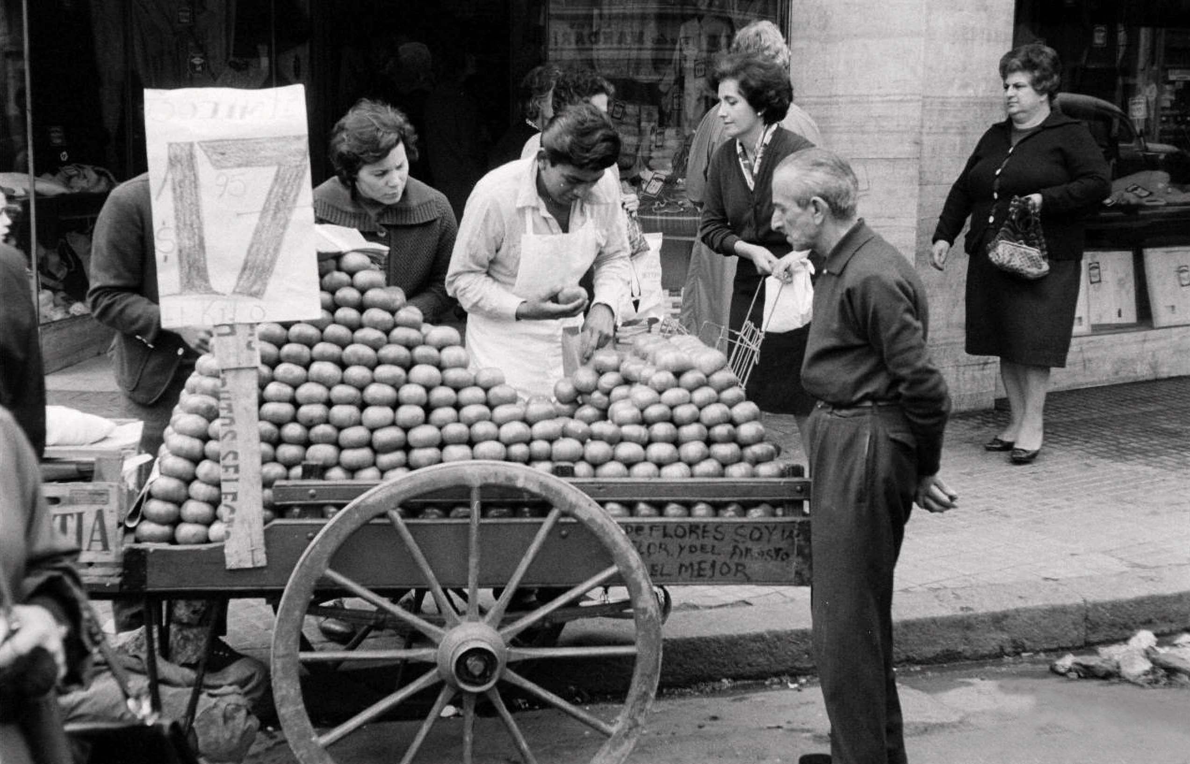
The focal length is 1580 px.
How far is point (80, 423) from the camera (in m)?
4.574
